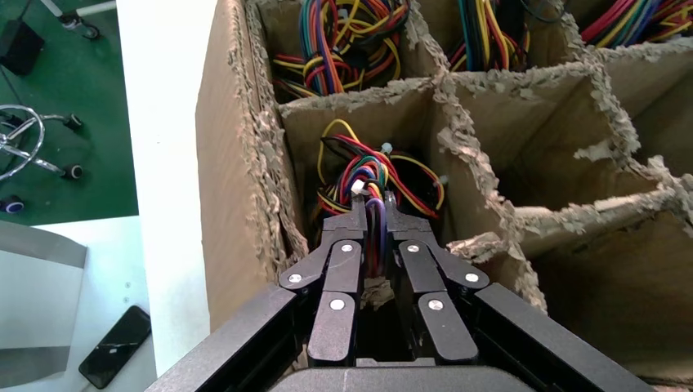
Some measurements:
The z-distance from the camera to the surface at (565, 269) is 10.0 inches.
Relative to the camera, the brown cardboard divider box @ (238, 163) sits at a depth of 6.5 inches.
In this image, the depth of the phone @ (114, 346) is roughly 31.0 inches.
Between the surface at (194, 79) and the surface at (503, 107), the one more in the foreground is the surface at (503, 107).
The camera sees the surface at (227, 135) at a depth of 7.1 inches.
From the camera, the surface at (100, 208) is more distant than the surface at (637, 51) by 40.4 inches.
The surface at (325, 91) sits 7.7 inches from the camera.
